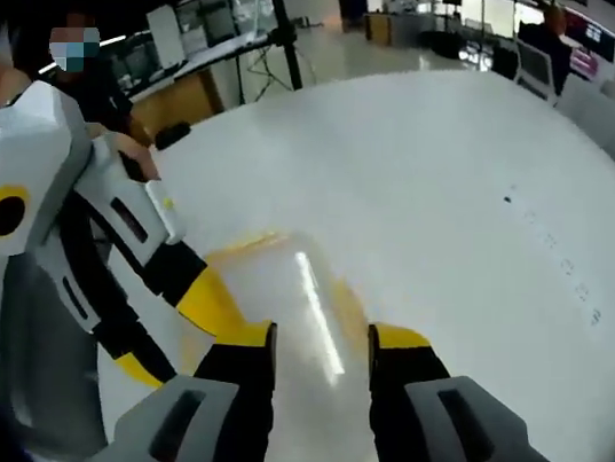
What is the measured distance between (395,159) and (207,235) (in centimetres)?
26.9

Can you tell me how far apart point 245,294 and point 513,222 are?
31.7 centimetres

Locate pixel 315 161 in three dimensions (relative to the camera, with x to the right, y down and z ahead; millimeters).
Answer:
(11, -99, 336)

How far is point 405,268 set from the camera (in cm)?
21.6

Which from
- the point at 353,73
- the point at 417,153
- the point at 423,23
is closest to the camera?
the point at 417,153

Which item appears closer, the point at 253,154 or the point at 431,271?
the point at 431,271

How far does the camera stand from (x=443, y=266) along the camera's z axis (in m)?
0.209

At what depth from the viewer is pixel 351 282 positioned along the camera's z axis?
219 mm

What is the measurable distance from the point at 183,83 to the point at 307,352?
1.877 m

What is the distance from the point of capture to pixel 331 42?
3.852 meters

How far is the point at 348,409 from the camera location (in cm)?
15.2

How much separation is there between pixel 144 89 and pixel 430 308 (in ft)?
6.523

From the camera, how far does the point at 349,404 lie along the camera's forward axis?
155 millimetres

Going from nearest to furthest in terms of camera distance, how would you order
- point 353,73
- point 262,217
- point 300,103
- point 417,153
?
point 262,217 < point 417,153 < point 300,103 < point 353,73

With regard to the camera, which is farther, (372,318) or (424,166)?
(424,166)

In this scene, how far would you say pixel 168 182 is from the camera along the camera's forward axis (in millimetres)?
381

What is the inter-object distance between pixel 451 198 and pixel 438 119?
8.21 inches

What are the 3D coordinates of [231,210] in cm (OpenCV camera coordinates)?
(-9.8, -2.6, 30.4)

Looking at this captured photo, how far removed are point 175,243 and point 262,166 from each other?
10.61 inches

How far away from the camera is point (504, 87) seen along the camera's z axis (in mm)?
466

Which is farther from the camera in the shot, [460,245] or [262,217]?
[262,217]

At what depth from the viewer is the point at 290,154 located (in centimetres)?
35.8

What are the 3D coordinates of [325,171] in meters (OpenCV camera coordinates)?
(0.024, -0.080, 0.319)
